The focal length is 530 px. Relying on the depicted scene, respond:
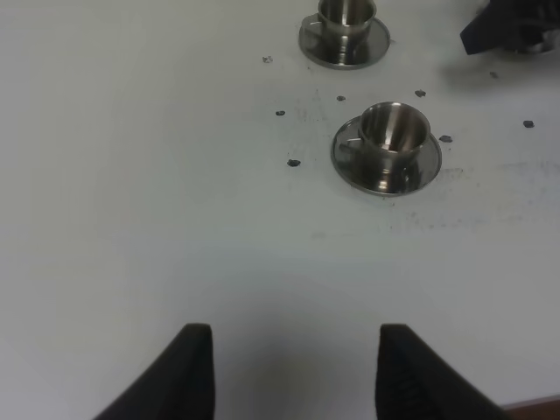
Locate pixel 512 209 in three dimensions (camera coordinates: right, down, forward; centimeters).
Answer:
(18.4, -0.3, 43.2)

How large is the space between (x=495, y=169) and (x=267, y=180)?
0.196 m

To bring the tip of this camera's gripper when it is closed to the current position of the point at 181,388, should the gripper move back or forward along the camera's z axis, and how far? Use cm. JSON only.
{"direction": "back", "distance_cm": 3.3}

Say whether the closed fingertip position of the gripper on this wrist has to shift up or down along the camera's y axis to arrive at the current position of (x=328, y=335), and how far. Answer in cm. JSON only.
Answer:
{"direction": "down", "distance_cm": 5.4}

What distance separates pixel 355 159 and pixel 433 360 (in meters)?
0.351

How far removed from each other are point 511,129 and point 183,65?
315mm

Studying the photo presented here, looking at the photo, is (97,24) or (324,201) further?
(97,24)

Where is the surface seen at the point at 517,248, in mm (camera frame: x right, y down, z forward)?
(179, 27, 411)

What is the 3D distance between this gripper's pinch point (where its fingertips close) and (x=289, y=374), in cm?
23.7

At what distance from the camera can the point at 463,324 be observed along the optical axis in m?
0.373

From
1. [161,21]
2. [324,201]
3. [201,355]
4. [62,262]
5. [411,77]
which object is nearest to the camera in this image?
[201,355]

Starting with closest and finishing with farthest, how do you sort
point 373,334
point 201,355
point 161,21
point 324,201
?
point 201,355, point 373,334, point 324,201, point 161,21

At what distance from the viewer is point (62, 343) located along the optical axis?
356mm

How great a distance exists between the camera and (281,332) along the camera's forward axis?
0.365 m

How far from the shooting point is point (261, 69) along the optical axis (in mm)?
523

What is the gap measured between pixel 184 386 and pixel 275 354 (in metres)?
0.272

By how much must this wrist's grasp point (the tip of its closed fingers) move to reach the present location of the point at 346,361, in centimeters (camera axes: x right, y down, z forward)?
(3.8, 6.9, 23.1)

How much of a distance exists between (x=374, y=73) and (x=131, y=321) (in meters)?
0.327

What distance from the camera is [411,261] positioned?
40.1 cm

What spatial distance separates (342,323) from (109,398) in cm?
15.9

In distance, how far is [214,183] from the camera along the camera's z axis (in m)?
0.439

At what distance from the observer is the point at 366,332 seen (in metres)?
0.367

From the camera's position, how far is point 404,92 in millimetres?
510

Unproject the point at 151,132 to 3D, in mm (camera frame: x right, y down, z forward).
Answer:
(-118, -71, 470)

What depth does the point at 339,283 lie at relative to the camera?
388 millimetres

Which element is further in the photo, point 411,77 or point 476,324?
point 411,77
